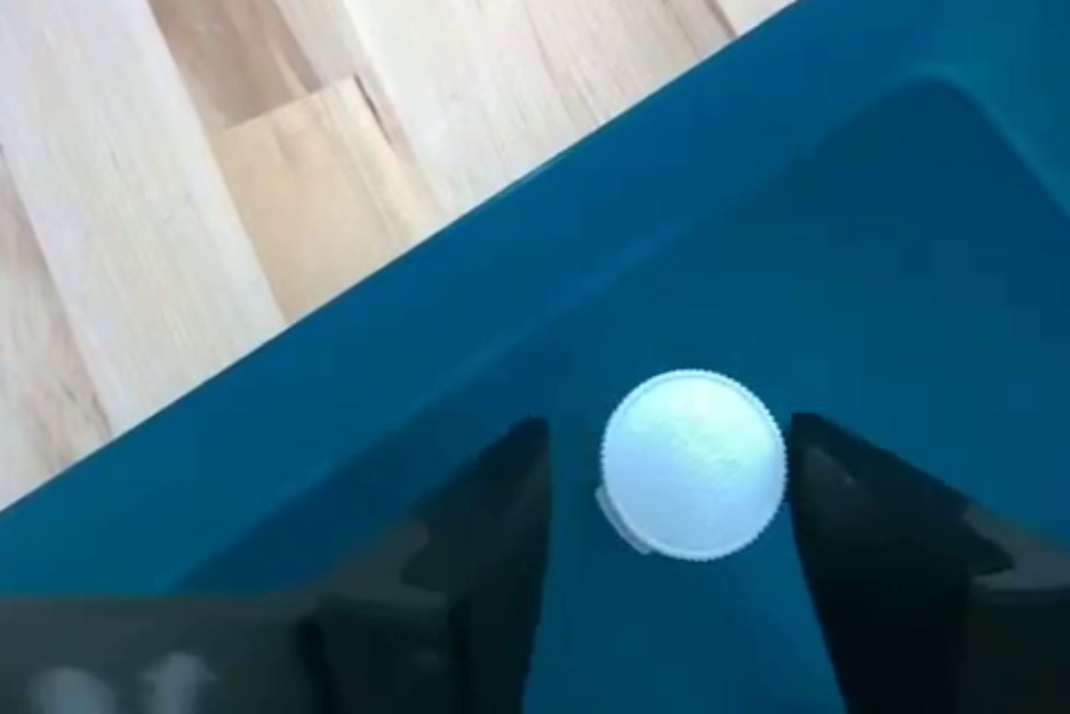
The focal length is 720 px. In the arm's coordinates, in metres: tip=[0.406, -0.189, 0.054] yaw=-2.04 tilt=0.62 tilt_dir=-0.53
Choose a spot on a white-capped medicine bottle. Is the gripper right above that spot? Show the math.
White-capped medicine bottle: at (690, 463)
Where the gripper would land: (659, 439)
Gap right in the image ≈ 0.004 m
Gap up in the image ≈ -0.004 m
Image right, in the arm's axes = (cos(yaw), sin(yaw)) = (cos(-2.04), sin(-2.04)) = (-0.452, -0.892)
Image up, in the arm's axes = (-sin(yaw), cos(yaw)) = (0.892, -0.452)
Move = gap right * image right + gap up * image up = 0.004 * (-0.452, -0.892) + (-0.004) * (0.892, -0.452) = (-0.005, -0.002) m
Target = tip + move = (0.406, -0.189) + (-0.005, -0.002) = (0.401, -0.191) m
Distance to move = sqrt((-0.005)^2 + (-0.002)^2) = 0.005 m
Lined up (within 0.02 m)? 0.005 < 0.02, so yes
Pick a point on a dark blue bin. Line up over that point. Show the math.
Dark blue bin: at (1022, 250)
Where the gripper would land: (659, 439)
Gap right in the image ≈ 0.105 m
Gap up in the image ≈ 0.054 m
Image right, in the arm's axes = (cos(yaw), sin(yaw)) = (cos(-2.04), sin(-2.04)) = (-0.452, -0.892)
Image up, in the arm's axes = (-sin(yaw), cos(yaw)) = (0.892, -0.452)
Move = gap right * image right + gap up * image up = 0.105 * (-0.452, -0.892) + 0.054 * (0.892, -0.452) = (0.001, -0.118) m
Target = tip + move = (0.406, -0.189) + (0.001, -0.118) = (0.407, -0.307) m
Distance to move = sqrt(0.001^2 + (-0.118)^2) = 0.118 m
Lined up already (within 0.02 m)? 0.118 >= 0.02, so no
